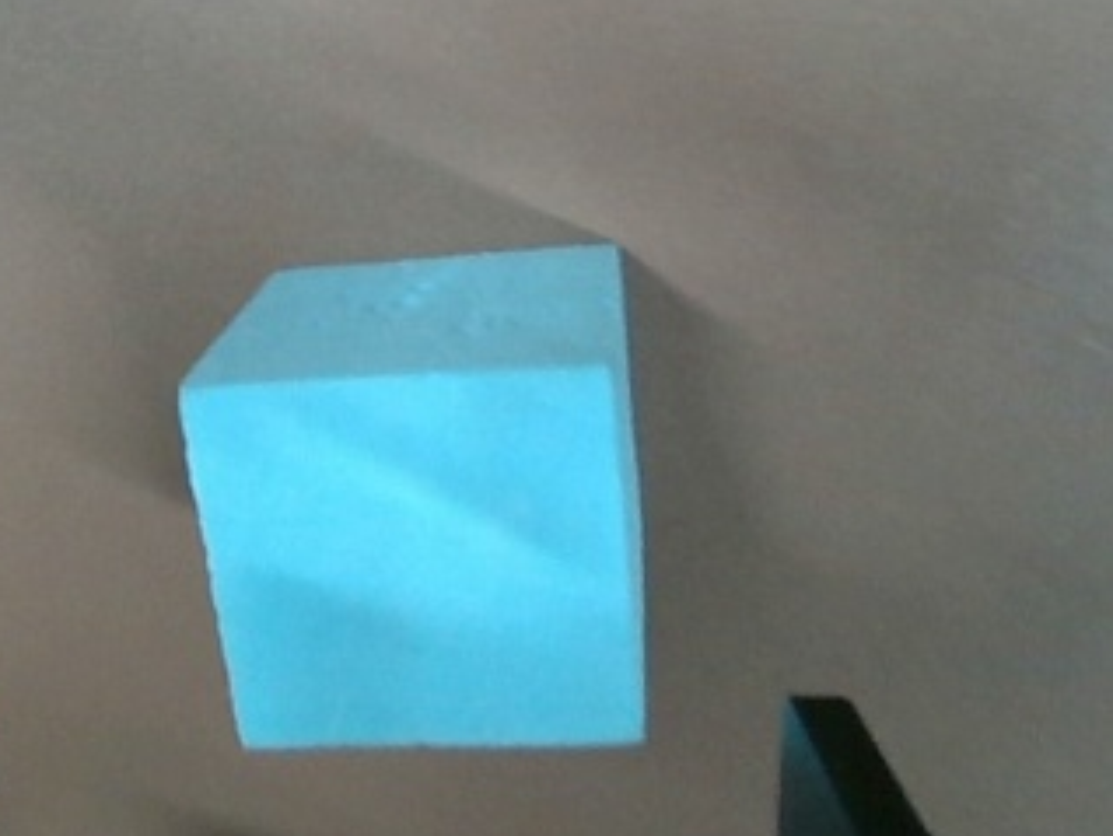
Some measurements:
gripper opening for the light blue block seen at (407, 428):
6 cm.
camera-to-light blue block seen at (407, 428) distance:
19 cm.
